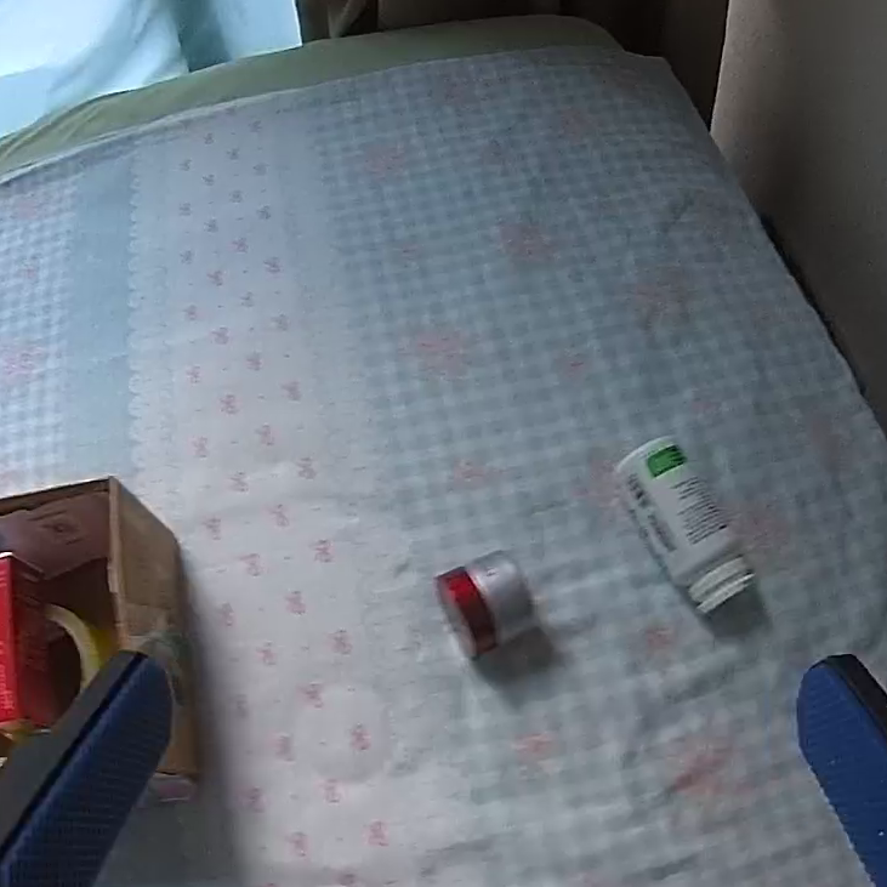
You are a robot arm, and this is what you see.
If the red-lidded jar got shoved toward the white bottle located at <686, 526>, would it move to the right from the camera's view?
yes

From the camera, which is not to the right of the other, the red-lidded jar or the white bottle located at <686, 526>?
the red-lidded jar

